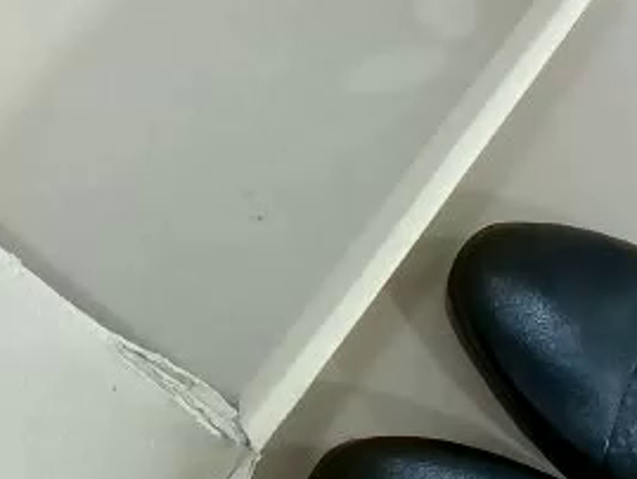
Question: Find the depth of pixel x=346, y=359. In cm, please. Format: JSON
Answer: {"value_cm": 28.3}

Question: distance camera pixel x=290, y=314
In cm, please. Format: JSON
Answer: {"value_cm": 28.4}

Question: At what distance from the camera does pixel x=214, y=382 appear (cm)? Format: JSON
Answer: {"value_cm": 27.6}

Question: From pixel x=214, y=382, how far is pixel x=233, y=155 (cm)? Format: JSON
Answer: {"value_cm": 7.7}

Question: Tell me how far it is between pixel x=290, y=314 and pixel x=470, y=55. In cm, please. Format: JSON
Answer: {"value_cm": 11.7}

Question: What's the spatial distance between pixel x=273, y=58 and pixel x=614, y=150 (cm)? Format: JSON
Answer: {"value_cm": 13.2}

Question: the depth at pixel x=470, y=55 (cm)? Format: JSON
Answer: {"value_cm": 31.2}

